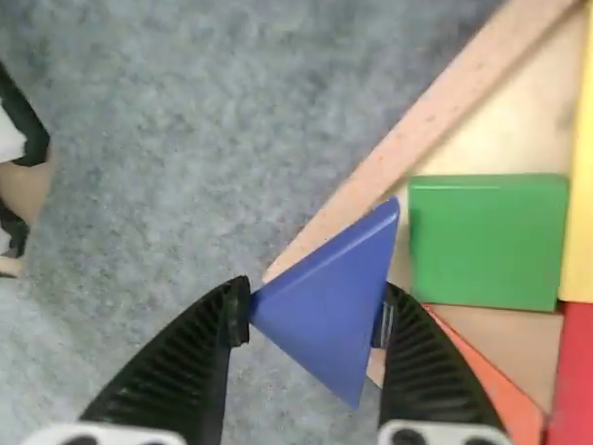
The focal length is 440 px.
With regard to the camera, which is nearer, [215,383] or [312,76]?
[215,383]

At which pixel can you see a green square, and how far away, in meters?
(485, 239), 0.112 meters

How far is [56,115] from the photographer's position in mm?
164

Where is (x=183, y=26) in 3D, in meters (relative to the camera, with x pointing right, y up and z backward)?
(-0.034, 0.058, -0.132)

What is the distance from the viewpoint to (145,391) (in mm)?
85

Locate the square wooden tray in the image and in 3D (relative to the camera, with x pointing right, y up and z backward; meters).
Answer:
(441, 119), at (0.035, 0.025, -0.106)

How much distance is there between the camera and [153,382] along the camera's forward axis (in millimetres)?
87

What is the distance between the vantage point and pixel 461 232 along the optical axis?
11.3 centimetres

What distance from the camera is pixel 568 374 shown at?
11.9 cm

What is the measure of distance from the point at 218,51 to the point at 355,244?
0.07 meters

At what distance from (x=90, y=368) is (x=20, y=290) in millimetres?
51

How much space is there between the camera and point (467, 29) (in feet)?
0.34

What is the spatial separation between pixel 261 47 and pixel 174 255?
85 millimetres

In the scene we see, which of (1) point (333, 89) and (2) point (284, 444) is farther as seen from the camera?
(2) point (284, 444)

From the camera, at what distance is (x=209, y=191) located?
152mm

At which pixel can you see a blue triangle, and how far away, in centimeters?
(329, 302), 11.5 centimeters

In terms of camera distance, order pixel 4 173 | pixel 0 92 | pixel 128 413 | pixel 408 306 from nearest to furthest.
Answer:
pixel 128 413 → pixel 408 306 → pixel 0 92 → pixel 4 173

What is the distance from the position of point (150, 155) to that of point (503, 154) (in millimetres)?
113

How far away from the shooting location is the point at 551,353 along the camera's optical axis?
11.8 cm

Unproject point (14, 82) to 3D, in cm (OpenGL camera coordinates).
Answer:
(-10.5, 5.2, -16.5)
